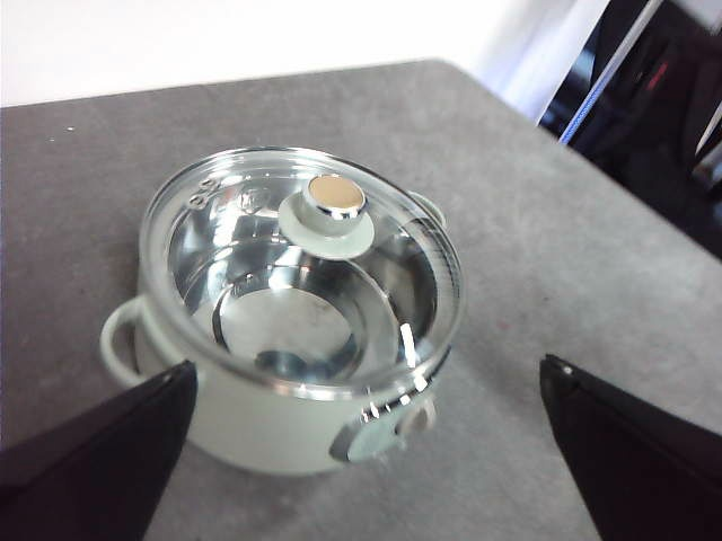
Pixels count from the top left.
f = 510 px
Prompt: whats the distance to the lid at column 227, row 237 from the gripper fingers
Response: The lid lies roughly 322 mm from the fingertips.

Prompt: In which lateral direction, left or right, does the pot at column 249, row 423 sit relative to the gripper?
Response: With respect to the fingers, the pot is located on the left.

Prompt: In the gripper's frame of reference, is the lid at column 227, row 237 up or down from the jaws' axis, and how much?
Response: The up/down move of the end effector in its own frame that lines it up with the lid at column 227, row 237 is 51 mm down.

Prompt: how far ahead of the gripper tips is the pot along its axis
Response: Along the gripper's pointing direction, the pot lies ahead of the fingertips by 159 mm.

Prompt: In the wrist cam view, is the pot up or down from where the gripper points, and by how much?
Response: In the gripper's own frame, the pot's up/down displacement from the approach line is 135 mm down.

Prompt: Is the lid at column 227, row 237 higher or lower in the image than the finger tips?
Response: In the image, the lid at column 227, row 237 appears higher than the finger tips.

